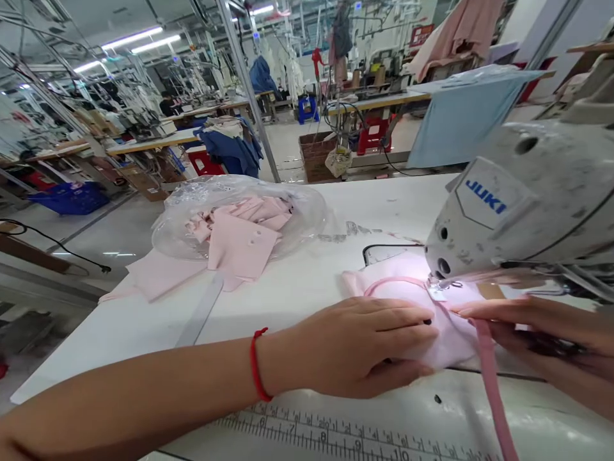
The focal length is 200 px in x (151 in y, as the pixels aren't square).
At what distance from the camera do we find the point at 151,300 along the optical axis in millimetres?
261

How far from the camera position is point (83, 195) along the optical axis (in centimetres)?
232.5

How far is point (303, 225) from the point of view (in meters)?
0.359

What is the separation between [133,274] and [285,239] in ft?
0.877

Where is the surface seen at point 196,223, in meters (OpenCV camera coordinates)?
(-0.185, -0.016, 0.313)

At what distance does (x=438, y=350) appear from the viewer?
0.671ft

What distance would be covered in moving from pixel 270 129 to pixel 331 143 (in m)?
2.683

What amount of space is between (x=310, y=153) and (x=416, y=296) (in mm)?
1712

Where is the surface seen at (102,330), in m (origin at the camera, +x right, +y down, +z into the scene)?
(-0.273, 0.177, 0.233)

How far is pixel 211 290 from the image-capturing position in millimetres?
271

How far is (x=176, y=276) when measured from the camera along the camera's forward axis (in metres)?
0.290

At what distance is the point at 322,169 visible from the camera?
1830mm

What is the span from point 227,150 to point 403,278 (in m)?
1.595

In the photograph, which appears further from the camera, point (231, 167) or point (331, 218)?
point (231, 167)

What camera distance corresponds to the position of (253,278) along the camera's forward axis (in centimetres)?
28.3

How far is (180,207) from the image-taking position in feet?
1.060

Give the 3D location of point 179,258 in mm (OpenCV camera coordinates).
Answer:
(-217, 63, 316)

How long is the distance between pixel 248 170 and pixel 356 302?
1648 millimetres

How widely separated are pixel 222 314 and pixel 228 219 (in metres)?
0.182
